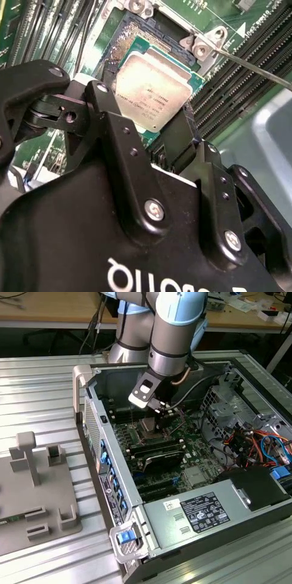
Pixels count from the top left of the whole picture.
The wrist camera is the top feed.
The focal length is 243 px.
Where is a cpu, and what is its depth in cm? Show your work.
Pixel: (151, 88)
Edges: (120, 65), (179, 108)
Span in pixels = sqrt((179 - 120)^2 + (108 - 65)^2) = 73 px
Physical span ≈ 4.5 cm
Distance from the camera = focal length * physical span / span in pixels = 243 * 4.5 / 73 = 15.0 cm
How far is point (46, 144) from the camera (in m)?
0.210
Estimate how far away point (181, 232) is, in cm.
7.4
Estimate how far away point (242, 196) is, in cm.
11.6
